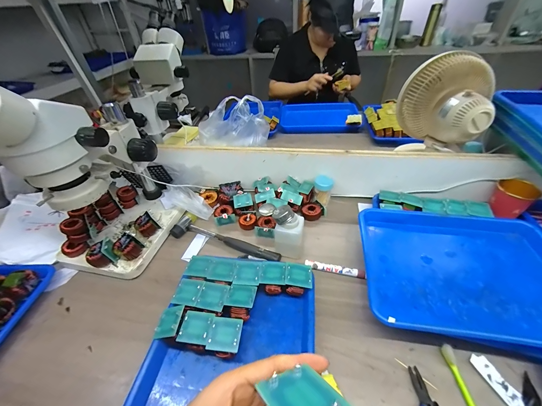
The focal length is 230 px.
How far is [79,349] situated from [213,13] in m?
1.950

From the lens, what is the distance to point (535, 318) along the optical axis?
0.357 meters

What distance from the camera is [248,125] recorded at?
674mm

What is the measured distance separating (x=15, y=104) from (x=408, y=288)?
62.8cm

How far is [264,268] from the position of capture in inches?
16.92

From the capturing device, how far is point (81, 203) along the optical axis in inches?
16.29

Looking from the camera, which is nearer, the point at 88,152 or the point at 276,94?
the point at 88,152

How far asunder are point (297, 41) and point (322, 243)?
1072mm

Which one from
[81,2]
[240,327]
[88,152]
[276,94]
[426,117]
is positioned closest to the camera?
[240,327]

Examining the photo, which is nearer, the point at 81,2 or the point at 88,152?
the point at 88,152

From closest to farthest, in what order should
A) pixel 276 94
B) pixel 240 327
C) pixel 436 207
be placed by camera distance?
pixel 240 327
pixel 436 207
pixel 276 94

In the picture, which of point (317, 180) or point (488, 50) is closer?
point (317, 180)

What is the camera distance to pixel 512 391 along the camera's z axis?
1.045ft

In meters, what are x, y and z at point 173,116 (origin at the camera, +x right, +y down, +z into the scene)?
(-0.289, -0.257, 0.694)

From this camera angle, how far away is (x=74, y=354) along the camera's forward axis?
386mm

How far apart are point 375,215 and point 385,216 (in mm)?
22

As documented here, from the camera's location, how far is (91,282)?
0.488 meters

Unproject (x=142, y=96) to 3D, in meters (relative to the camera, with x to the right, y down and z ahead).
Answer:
(-0.352, -0.291, 0.642)

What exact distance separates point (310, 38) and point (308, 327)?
1.254 metres

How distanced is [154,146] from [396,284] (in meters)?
0.564

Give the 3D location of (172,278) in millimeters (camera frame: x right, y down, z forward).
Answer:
(-199, 153, 476)

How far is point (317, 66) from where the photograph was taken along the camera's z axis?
1.182 meters

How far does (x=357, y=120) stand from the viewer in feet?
2.990
